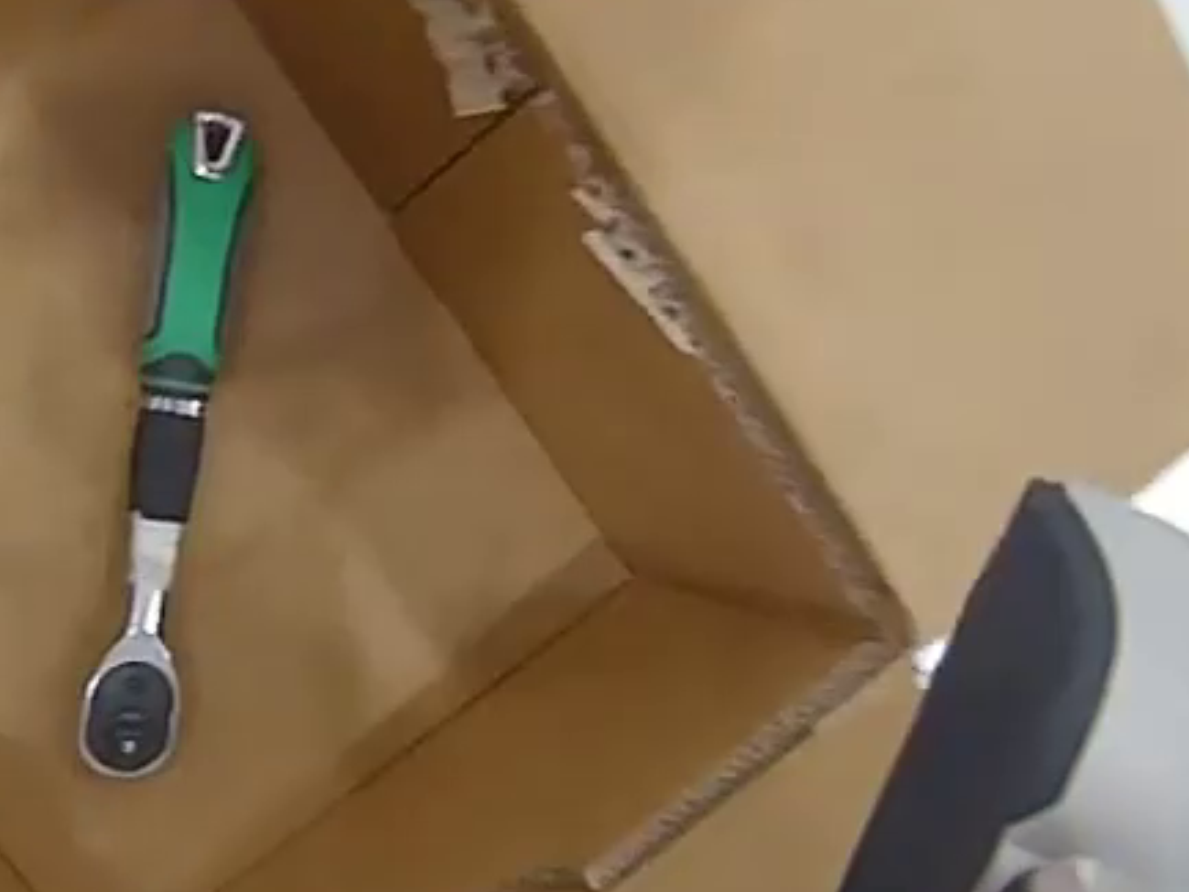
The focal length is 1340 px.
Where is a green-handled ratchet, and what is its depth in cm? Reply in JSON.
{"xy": [130, 714], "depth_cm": 40.0}
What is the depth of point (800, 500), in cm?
29.9
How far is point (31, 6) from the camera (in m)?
0.41
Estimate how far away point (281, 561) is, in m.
0.43
